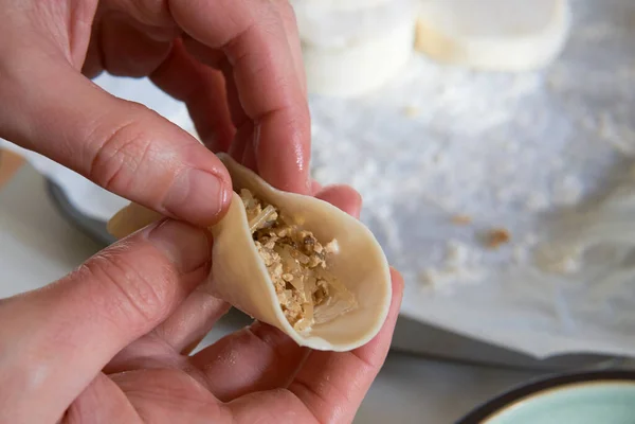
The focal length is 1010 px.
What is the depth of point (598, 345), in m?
0.296
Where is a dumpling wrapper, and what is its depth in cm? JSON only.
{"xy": [254, 275], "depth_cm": 23.5}
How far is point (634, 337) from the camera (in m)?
0.301
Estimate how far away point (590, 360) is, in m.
0.292
